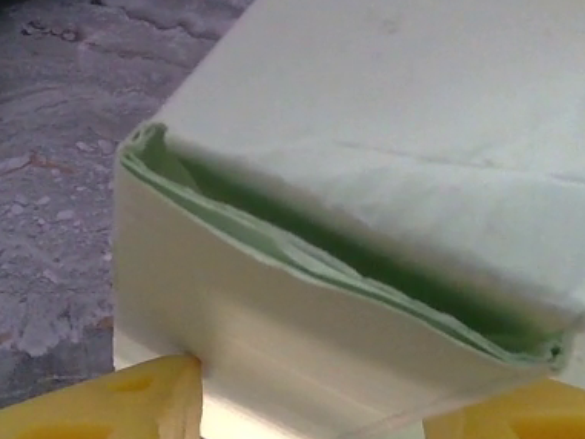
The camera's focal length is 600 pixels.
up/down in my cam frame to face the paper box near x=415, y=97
up
